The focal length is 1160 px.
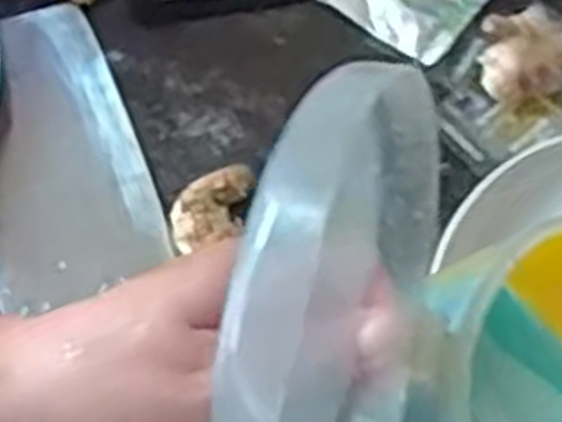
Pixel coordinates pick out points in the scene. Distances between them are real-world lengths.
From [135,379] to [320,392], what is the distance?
51mm

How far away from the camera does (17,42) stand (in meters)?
0.632

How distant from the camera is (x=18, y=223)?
0.615 m

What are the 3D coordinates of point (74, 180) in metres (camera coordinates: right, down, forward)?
(-0.110, -0.016, 0.617)

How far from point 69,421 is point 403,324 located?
99mm

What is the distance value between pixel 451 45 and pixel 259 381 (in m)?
0.447

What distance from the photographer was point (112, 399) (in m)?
0.328

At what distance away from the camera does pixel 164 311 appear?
332 mm

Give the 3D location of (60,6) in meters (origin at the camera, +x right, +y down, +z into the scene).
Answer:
(-0.125, -0.116, 0.644)

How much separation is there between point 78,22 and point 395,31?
0.179 metres

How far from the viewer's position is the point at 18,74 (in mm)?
624

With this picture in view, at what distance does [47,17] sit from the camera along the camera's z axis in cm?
64.3

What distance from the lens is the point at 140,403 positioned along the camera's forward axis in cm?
32.6

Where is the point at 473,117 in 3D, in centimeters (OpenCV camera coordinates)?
(10.3, -5.1, 63.9)

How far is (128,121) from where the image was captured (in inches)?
25.01

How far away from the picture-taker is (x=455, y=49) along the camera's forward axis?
65.2 centimetres
